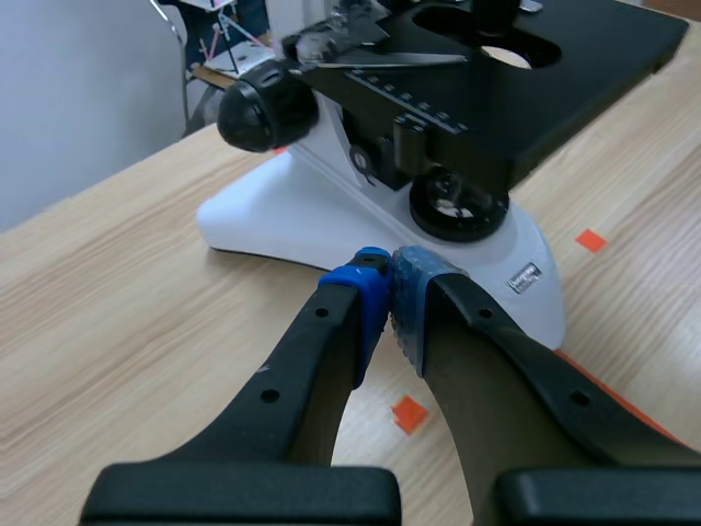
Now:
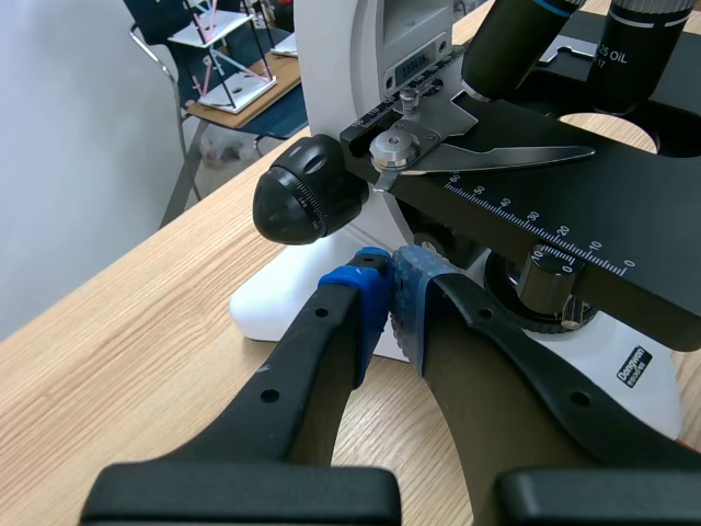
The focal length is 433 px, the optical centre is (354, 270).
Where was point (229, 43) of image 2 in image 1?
[239, 12]
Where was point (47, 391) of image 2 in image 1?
[29, 280]
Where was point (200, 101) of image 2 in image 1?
[206, 65]
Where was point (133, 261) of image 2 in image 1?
[118, 181]
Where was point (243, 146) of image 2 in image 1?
hidden
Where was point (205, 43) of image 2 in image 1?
[214, 6]
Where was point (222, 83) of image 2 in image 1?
[228, 50]
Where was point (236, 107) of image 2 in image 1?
[239, 74]
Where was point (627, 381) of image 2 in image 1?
[515, 289]
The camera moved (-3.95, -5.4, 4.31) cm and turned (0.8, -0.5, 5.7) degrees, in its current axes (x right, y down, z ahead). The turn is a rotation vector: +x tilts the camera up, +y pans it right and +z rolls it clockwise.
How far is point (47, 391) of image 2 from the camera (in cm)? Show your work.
Match in image 1: (29, 280)
Lens distortion: small
Corrected for the turn = (29, 280) rotated by (-0.8, 0.5, -5.7) degrees = (37, 318)
Shift in y = 318 - 391 = -73 px
Pixels from centre = 318 - 270 = 48 px
Depth = (focal length × move down - pixels from centre × move ahead) / shift = (433 × (-5.4) - 48 × 4.31) / (-73) = (-2338.2 - 206.88) / (-73) = -2545.08 / (-73) = 34.9 cm
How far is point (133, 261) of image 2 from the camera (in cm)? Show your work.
Match in image 1: (118, 181)
Lens distortion: small
Corrected for the turn = (118, 181) rotated by (-0.8, 0.5, -5.7) degrees = (116, 211)
Shift in y = 211 - 261 = -50 px
Pixels from centre = 211 - 270 = -59 px
Depth = (focal length × move down - pixels from centre × move ahead) / shift = (433 × (-5.4) - (-59) × 4.31) / (-50) = (-2338.2 - (-254.29)) / (-50) = -2083.91 / (-50) = 41.7 cm
